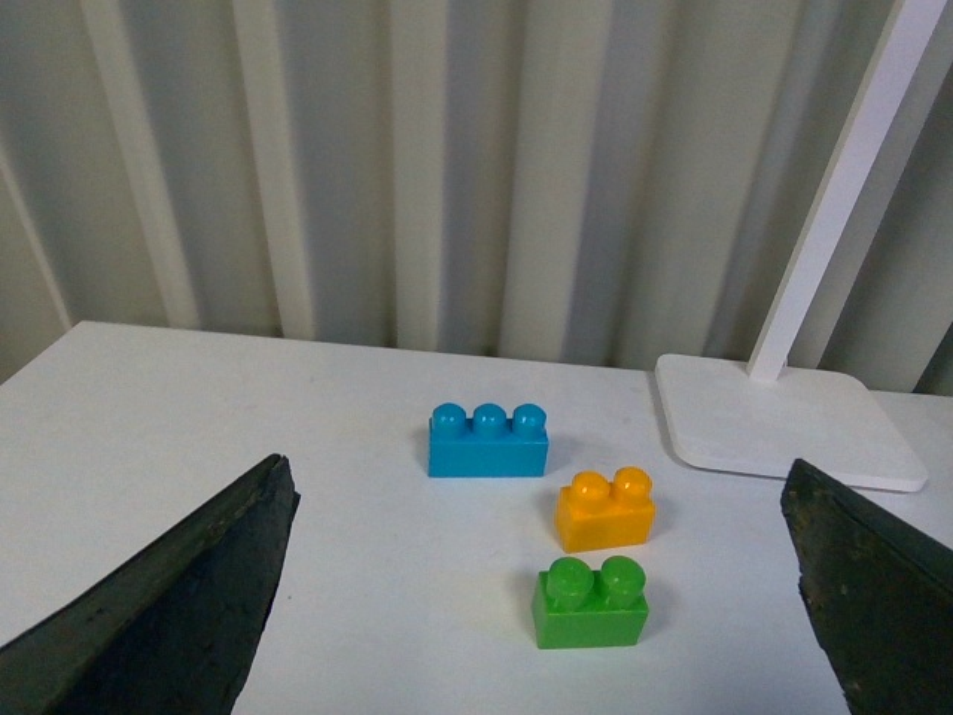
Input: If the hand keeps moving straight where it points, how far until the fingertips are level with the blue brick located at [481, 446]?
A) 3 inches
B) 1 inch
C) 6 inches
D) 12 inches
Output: D)
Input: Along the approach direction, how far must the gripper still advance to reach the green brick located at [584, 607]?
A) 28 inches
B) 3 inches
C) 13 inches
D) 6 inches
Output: D)
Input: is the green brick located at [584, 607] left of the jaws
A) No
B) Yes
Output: A)
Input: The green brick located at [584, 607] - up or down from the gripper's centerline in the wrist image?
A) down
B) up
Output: A)
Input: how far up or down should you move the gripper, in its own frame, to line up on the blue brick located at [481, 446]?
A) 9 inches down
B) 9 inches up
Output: A)
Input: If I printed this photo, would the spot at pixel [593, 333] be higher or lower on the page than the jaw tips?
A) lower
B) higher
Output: B)
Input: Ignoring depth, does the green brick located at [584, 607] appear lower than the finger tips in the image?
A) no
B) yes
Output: B)
